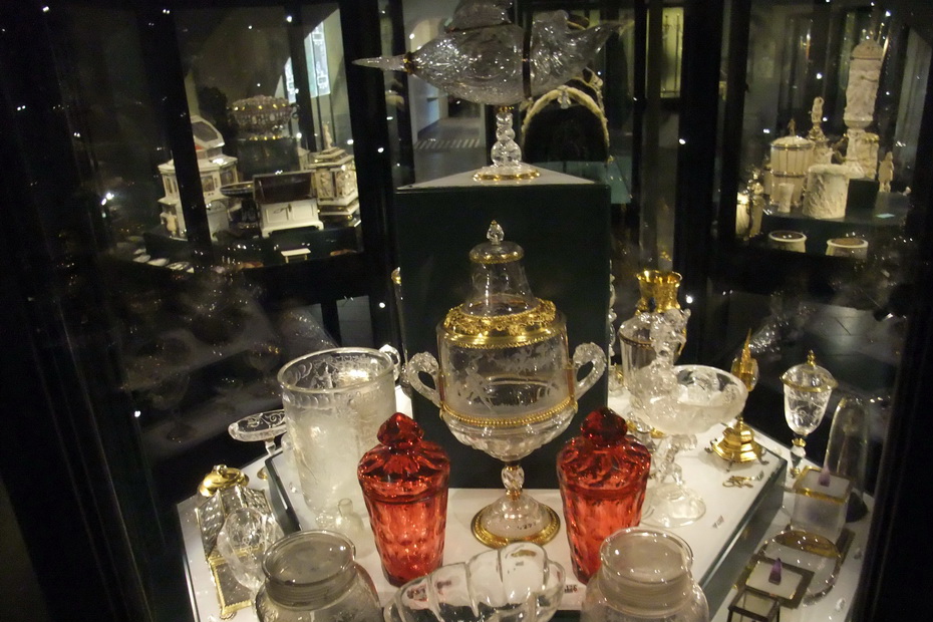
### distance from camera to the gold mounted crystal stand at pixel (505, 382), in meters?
Around 1.238 meters.

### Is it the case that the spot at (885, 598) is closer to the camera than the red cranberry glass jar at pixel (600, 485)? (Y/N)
Y

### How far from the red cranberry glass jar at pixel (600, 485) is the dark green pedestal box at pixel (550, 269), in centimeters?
Roughly 28.1 centimeters in a straight line.

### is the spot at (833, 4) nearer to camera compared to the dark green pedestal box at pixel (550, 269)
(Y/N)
N

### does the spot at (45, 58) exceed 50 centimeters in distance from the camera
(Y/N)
Y

